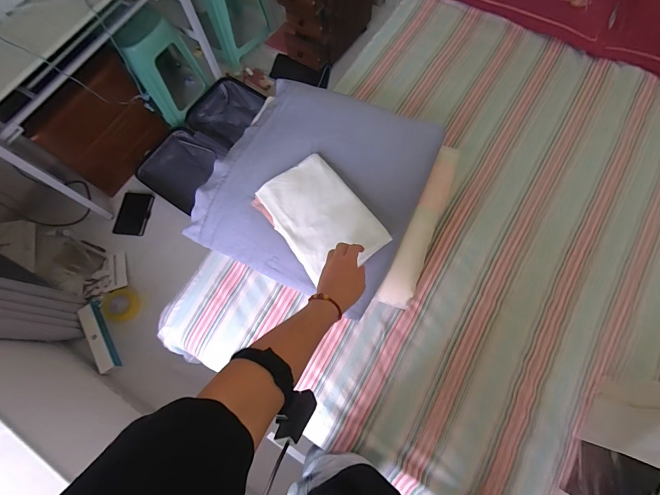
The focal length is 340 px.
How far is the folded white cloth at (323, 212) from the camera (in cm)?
75.4
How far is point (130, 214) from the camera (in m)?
1.648
